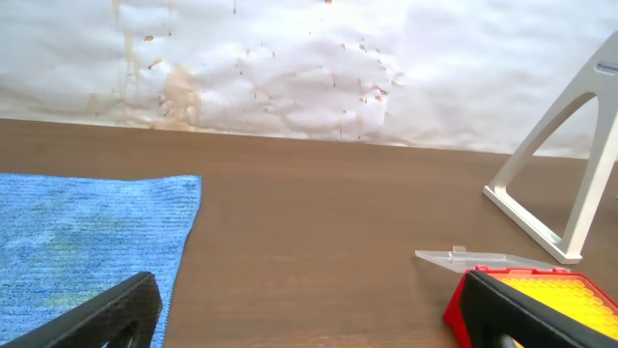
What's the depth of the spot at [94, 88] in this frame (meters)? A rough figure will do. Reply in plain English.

Close to 0.53 meters.

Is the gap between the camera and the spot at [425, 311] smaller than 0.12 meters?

nope

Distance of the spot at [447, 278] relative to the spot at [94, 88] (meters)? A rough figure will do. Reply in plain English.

Roughly 0.61 meters in a straight line.

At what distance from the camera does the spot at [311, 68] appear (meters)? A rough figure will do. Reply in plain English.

The spot at [311, 68] sits about 0.56 meters away.

